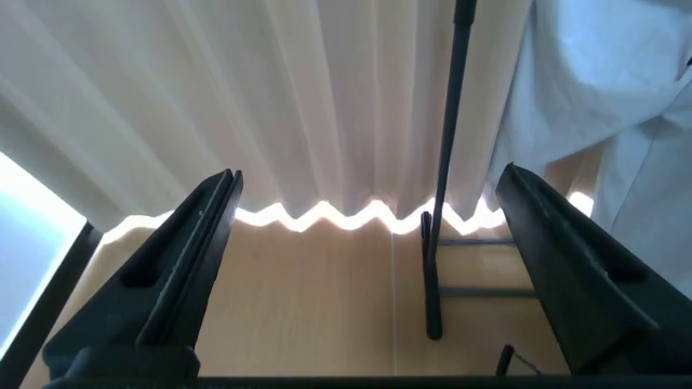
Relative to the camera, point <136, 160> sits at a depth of 97.0 cm.
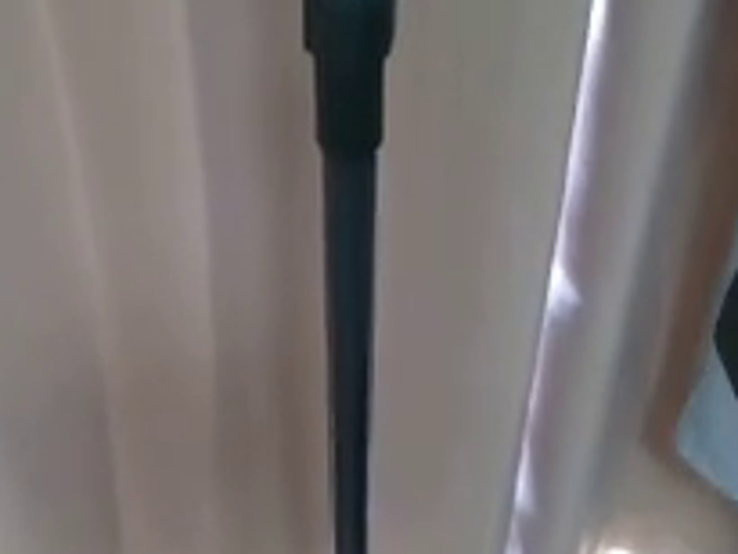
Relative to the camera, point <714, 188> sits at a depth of 71.8 cm.
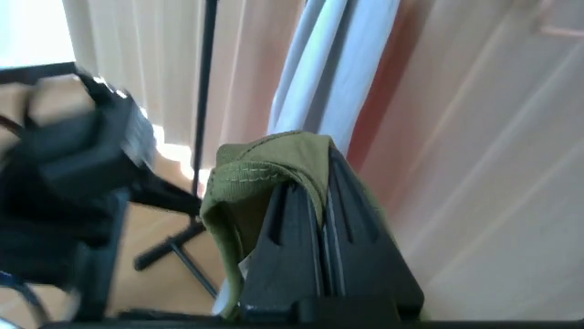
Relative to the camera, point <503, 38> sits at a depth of 44.6 cm.
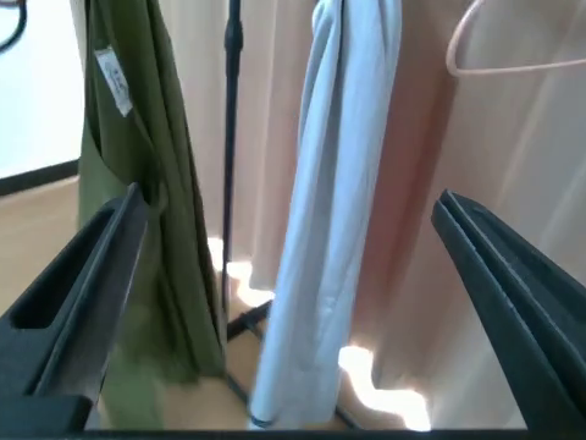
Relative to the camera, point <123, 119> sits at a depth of 33.4 cm.
